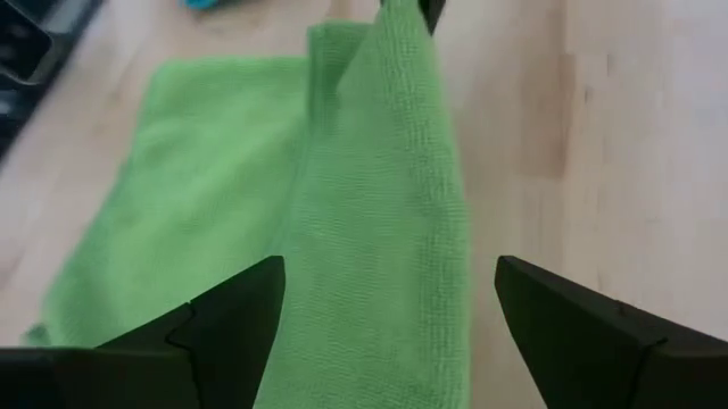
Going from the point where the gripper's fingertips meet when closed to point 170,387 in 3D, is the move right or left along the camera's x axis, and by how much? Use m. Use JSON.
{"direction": "left", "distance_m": 0.039}

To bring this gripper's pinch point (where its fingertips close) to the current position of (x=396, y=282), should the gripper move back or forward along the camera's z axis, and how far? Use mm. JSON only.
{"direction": "forward", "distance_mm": 34}

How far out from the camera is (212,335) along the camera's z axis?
65mm

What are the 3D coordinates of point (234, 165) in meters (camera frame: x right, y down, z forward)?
(-0.071, -0.023, 0.205)

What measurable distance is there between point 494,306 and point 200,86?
0.212 meters

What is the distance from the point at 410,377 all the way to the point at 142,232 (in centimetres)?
15.8

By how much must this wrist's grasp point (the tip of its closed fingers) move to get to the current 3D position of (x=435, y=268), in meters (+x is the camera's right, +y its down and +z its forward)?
(0.016, 0.004, 0.025)

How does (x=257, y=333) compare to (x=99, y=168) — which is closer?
(x=257, y=333)

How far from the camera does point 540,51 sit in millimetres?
196

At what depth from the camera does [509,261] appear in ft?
0.337

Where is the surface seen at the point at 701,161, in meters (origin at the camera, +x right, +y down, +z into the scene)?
(0.147, -0.019, 0.159)

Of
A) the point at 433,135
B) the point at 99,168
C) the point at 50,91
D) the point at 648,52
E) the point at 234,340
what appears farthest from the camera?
the point at 50,91

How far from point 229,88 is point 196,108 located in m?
0.024

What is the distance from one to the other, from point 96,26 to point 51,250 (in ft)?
0.605

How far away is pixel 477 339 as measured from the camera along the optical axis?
0.485ft

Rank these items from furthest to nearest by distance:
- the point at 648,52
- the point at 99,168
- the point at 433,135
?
the point at 99,168 > the point at 648,52 > the point at 433,135

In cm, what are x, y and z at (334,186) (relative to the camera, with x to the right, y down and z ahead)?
(-1.2, -0.8, 16.2)

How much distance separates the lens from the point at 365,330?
146mm

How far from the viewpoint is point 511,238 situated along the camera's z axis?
0.528 ft

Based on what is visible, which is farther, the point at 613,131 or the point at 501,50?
the point at 501,50

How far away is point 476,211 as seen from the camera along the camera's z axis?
6.63 inches

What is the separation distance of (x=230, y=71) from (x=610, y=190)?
0.221 meters

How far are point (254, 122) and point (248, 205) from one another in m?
0.053

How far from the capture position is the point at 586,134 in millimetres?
173

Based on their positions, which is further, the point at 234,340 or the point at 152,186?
the point at 152,186

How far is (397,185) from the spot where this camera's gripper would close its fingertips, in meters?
0.043

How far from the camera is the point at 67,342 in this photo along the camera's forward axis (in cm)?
17.5
